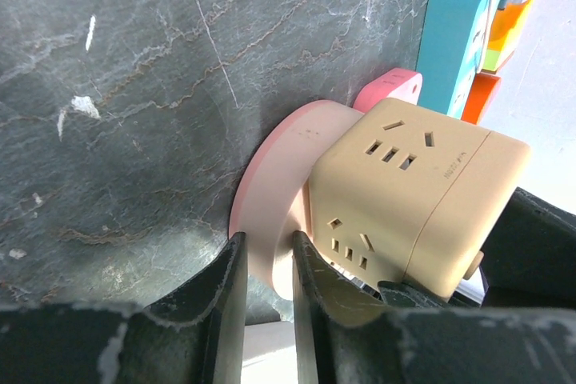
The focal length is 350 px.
Before I do anything, I need to know how wide the beige plug located at 414,178 is. Answer in a sentence. It measures about 5.9 cm.
What's the distance to the pink round socket located at 270,207 from the camera position? Tell me briefly. Approximately 13.6 cm.
distance camera the beige plug located at 414,178
Answer in a sentence. The beige plug located at 414,178 sits about 11.4 cm away.
Tell me the distance between the pink round socket located at 270,207 and the beige plug located at 414,178. Tell me briefly. Close to 5.4 cm.
